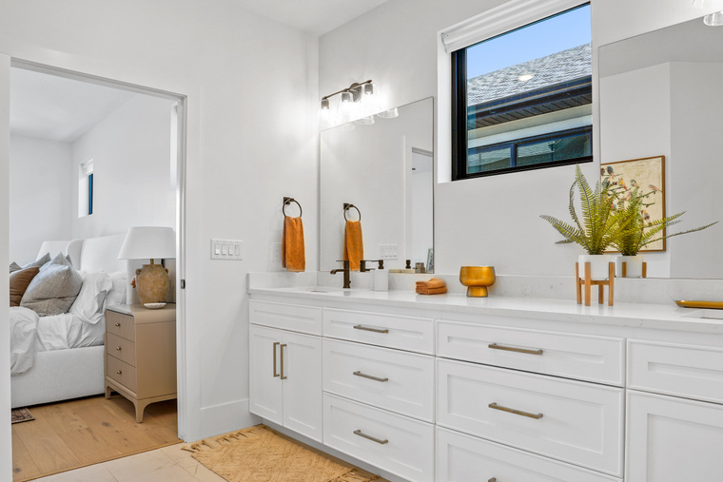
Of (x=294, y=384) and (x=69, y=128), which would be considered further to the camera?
(x=69, y=128)

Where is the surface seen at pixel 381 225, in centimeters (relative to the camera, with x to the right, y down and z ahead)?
(11, -8, 290)

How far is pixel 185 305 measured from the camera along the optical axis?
2785 mm

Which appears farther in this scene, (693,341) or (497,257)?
(497,257)

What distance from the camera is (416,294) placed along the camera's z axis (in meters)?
2.49

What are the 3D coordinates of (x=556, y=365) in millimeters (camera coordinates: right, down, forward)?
(606, 387, 1532)

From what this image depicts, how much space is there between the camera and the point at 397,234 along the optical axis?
281 centimetres

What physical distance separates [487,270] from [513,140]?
0.65m

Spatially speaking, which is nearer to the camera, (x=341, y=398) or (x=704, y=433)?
(x=704, y=433)

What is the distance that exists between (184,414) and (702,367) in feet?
8.08

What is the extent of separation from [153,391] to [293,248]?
48.9 inches

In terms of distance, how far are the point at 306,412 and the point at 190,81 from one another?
73.1 inches

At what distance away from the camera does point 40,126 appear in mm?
6060

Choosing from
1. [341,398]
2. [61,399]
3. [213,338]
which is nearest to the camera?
[341,398]

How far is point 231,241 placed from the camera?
2.96 metres

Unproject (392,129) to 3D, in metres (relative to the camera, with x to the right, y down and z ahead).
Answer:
(0.18, -0.61, 2.86)

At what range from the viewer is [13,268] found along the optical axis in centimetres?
475

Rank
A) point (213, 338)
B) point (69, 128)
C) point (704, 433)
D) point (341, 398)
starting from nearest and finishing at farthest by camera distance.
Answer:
point (704, 433) → point (341, 398) → point (213, 338) → point (69, 128)

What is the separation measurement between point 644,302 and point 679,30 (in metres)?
0.99

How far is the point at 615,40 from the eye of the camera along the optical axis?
6.60 ft

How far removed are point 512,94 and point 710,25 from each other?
849 mm

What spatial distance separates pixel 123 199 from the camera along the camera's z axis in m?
5.01

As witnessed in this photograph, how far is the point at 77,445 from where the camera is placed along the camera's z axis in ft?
8.87
